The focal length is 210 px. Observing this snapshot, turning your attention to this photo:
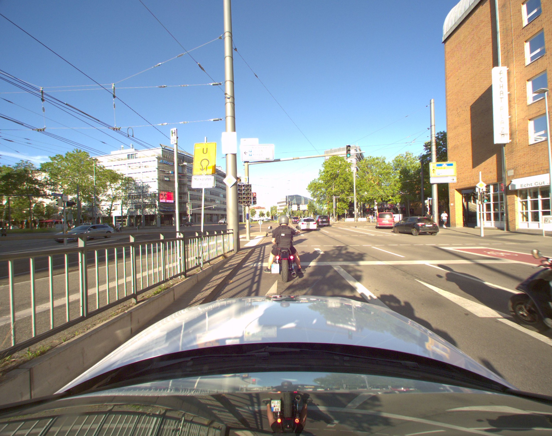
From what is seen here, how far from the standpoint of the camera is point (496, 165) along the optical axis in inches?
664

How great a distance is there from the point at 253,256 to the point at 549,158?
59.4 ft

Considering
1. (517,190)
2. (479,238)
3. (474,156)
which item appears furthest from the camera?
(474,156)

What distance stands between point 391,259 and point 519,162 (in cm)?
1654

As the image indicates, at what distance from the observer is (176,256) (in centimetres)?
398

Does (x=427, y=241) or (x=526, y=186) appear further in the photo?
(x=526, y=186)

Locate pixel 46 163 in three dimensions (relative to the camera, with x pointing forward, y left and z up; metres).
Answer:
(49.97, 56.50, 12.78)

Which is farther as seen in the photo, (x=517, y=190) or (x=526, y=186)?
(x=517, y=190)

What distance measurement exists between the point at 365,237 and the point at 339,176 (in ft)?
156

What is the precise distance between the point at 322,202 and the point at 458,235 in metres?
53.9

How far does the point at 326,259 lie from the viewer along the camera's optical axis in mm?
7465

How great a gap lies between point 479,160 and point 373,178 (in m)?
52.2

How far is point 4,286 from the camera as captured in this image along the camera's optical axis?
4894 mm

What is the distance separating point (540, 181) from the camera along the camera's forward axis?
535 inches

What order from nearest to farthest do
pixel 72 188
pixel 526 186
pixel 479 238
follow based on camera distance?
1. pixel 479 238
2. pixel 526 186
3. pixel 72 188

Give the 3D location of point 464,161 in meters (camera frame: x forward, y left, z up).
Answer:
(19.76, -17.65, 5.20)

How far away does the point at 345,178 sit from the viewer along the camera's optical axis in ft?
192

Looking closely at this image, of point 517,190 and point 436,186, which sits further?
point 436,186

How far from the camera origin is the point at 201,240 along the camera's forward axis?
48.9 ft

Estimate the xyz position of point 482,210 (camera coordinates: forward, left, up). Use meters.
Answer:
(19.94, -19.51, 0.56)

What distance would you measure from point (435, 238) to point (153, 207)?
2831 inches

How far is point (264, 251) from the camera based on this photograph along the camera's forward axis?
953 centimetres

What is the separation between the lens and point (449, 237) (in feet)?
46.2
